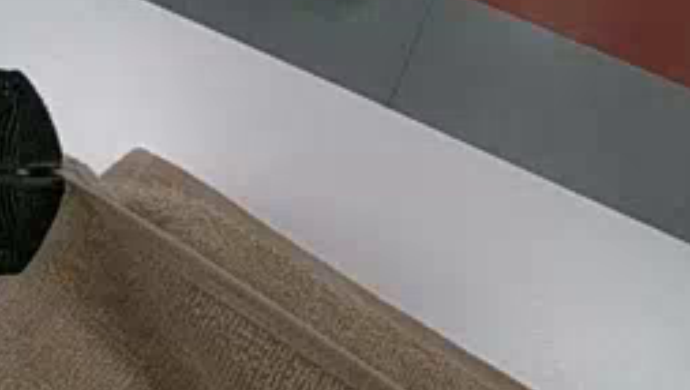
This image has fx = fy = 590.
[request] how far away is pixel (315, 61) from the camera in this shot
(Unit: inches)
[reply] Close to 60.8 inches.
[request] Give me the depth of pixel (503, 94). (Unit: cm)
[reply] Maybe 167.2 centimetres.
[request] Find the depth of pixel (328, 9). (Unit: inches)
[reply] Approximately 66.4 inches.
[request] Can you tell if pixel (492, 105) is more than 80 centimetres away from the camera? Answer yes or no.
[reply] yes
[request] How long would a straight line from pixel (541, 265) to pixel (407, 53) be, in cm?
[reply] About 143.0 centimetres apart.
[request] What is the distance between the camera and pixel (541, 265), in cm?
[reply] Somewhere near 30.5 centimetres.
